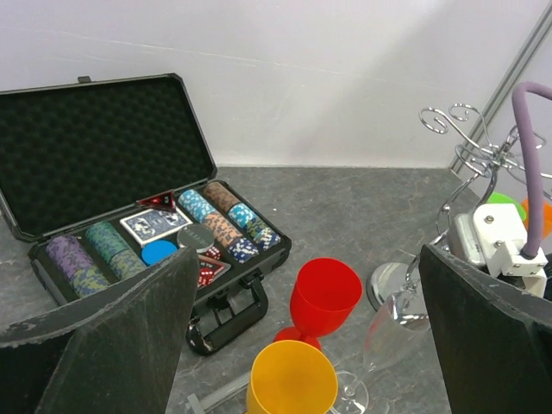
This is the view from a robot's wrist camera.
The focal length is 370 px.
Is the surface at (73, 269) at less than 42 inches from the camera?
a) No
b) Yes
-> b) Yes
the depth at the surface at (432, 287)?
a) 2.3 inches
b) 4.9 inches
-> b) 4.9 inches
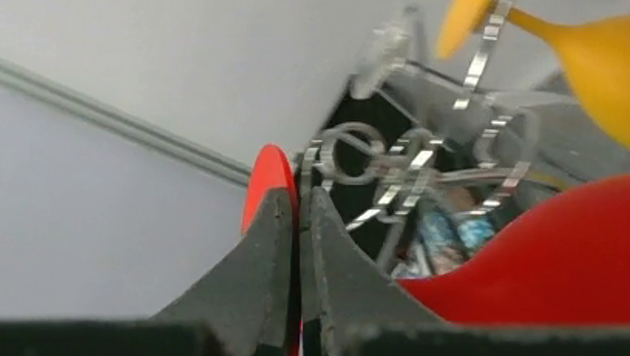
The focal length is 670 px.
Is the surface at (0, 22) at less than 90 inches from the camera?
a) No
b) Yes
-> b) Yes
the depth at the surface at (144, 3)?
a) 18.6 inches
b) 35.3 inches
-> b) 35.3 inches
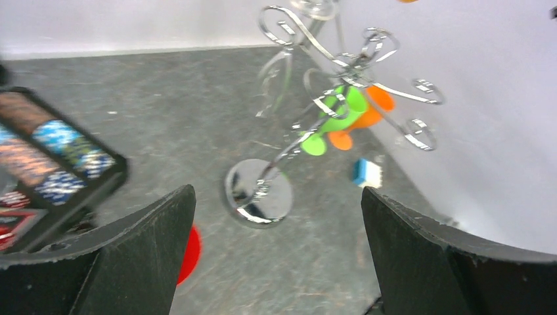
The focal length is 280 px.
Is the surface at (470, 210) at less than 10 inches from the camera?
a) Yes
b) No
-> b) No
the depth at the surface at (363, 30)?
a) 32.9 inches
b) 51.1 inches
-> a) 32.9 inches
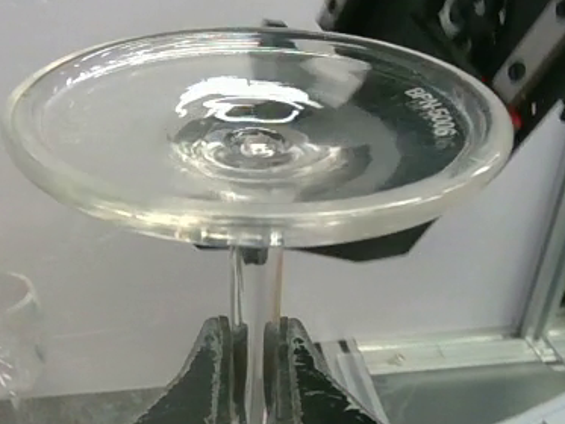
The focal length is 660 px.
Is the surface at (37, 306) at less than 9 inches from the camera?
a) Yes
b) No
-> b) No
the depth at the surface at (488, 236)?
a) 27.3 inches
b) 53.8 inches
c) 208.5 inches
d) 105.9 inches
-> a) 27.3 inches
